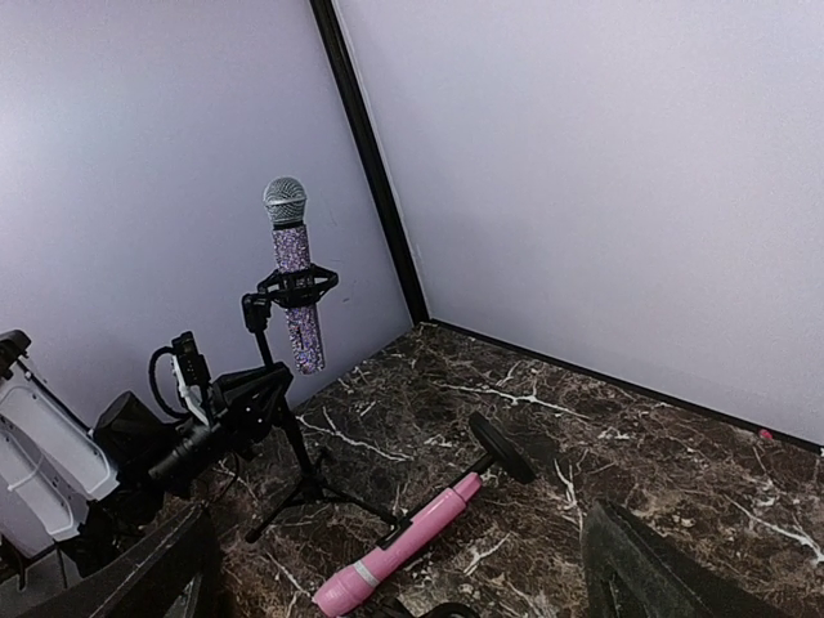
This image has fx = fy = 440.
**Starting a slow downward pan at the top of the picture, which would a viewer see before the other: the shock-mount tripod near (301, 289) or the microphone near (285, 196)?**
The microphone

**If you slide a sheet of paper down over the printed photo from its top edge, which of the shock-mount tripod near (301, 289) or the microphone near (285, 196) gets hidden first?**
The microphone

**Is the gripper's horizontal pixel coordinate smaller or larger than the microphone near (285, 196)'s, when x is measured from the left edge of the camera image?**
Larger

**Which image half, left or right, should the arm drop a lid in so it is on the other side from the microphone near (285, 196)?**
Right

